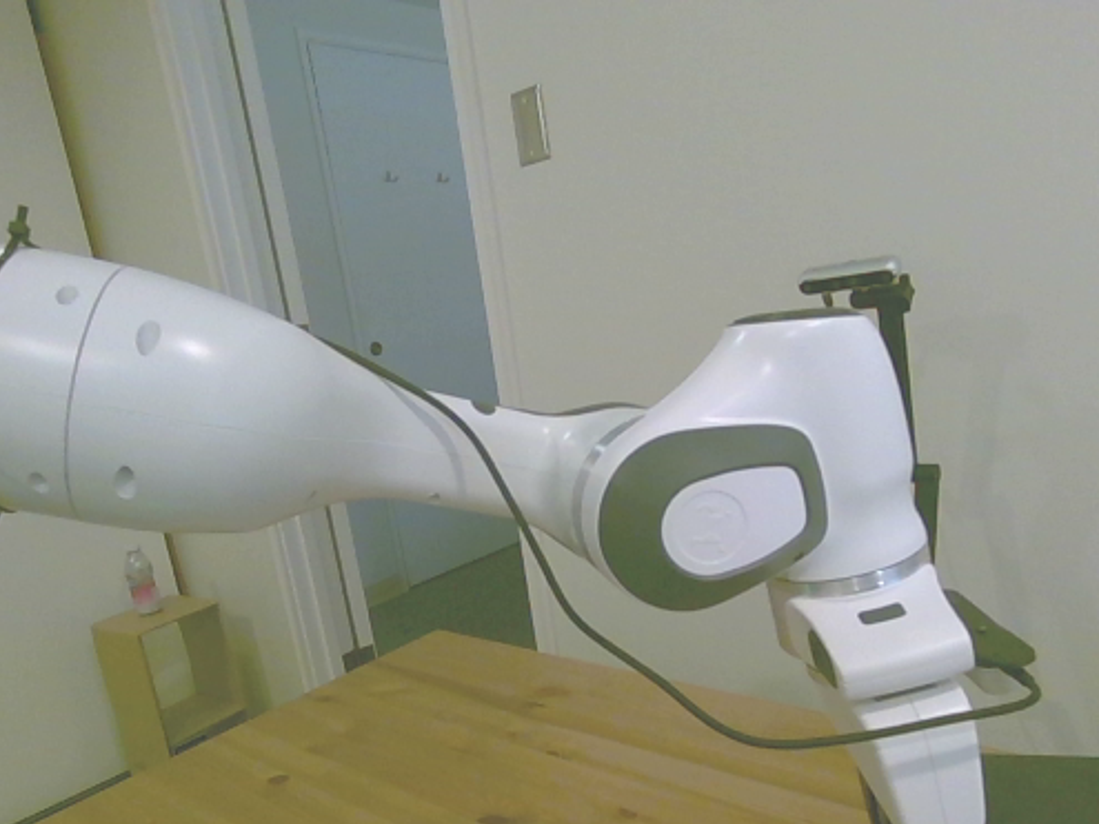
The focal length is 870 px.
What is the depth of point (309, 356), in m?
0.384
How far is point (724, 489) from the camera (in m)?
0.393
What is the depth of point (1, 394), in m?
0.318
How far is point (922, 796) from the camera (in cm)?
39.6
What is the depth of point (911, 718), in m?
0.396
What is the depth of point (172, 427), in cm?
34.1
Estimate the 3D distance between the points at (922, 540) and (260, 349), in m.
0.324
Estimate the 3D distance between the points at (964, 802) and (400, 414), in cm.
33.3
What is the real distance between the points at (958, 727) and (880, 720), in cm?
3.3
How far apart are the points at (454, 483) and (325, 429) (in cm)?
10.7
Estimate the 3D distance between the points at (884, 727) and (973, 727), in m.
0.038
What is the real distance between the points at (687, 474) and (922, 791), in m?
0.179
